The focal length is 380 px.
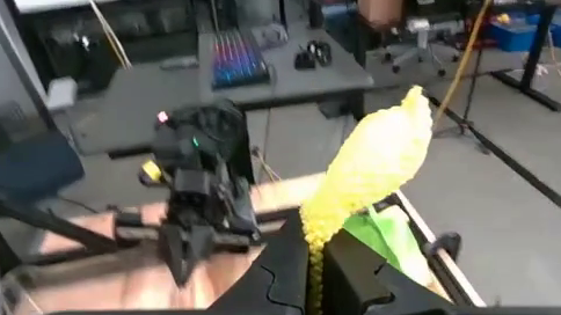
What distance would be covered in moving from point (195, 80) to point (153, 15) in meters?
2.275

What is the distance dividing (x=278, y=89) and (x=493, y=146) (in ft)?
6.725

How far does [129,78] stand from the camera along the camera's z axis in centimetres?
136.9

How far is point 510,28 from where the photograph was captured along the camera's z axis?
12.481 feet

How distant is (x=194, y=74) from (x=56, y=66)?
96.87 inches

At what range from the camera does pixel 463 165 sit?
236.9cm

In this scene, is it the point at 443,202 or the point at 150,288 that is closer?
the point at 150,288

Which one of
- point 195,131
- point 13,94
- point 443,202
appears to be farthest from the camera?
point 443,202

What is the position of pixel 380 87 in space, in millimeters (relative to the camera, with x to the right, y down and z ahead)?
(882, -616, 3355)

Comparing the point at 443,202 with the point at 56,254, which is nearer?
the point at 56,254

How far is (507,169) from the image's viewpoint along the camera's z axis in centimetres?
229.7

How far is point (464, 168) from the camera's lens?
233.5 cm

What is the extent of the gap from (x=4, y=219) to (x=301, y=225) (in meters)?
0.731

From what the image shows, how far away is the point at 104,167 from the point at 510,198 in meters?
2.493

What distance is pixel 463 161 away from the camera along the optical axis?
7.851ft

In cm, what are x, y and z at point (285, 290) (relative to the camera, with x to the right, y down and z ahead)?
(0.1, 2.3, 6.4)

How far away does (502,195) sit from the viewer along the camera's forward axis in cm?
210.8

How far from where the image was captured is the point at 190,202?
49.4cm

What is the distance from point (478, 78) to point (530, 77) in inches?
16.06

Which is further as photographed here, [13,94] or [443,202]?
[443,202]

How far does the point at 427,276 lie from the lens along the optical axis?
0.625 m

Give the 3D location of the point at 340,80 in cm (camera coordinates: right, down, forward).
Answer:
(16.1, -20.8, 103.0)

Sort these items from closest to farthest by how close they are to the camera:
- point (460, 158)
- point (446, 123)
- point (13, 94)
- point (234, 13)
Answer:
point (13, 94) < point (460, 158) < point (446, 123) < point (234, 13)
